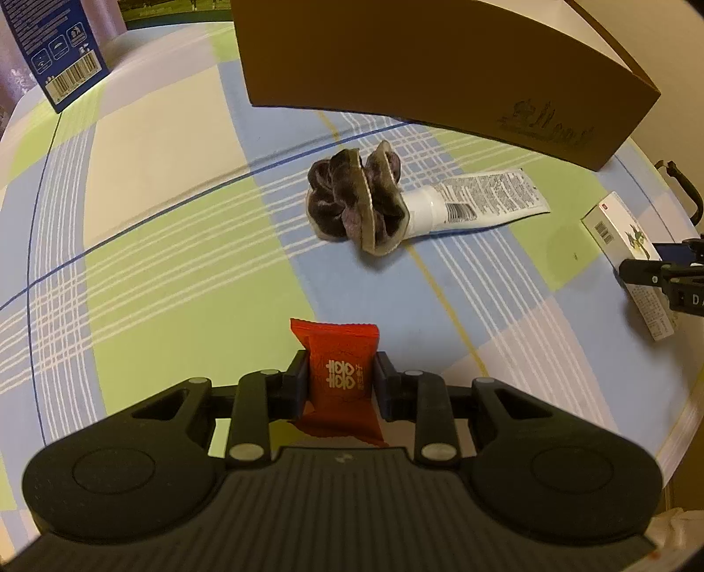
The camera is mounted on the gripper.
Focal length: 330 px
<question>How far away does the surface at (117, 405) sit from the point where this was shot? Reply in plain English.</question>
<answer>The distance between the lens and the surface at (117, 405) is 15.3 centimetres.</answer>
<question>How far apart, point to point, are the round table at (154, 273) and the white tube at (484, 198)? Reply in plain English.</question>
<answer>The Euclidean distance from the round table at (154, 273) to the white tube at (484, 198) measures 22.6 centimetres.</answer>
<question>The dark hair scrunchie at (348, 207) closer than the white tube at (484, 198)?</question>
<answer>yes</answer>
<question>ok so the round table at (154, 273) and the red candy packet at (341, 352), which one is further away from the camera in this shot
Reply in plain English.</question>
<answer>Seen from the camera, of the round table at (154, 273) and the red candy packet at (341, 352) the further one is the round table.</answer>
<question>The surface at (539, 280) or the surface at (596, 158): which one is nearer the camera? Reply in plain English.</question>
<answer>Comparing how far the surface at (539, 280) and the surface at (596, 158) are from the camera, the nearer is the surface at (539, 280).</answer>
